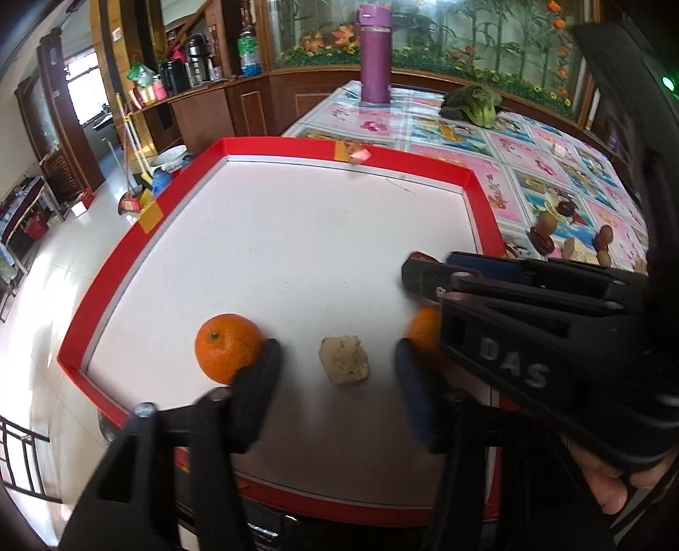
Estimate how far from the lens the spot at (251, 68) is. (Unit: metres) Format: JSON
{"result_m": 0.989}
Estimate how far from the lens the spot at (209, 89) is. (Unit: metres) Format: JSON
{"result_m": 0.985}
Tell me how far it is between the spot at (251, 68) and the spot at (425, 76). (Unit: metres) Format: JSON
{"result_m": 0.887}
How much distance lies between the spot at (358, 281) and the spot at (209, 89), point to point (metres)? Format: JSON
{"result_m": 1.471}
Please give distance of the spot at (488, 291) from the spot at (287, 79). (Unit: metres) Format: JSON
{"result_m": 1.480}
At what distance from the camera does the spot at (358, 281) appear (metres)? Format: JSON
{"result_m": 0.159}
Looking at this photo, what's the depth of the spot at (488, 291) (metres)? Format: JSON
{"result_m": 0.070}
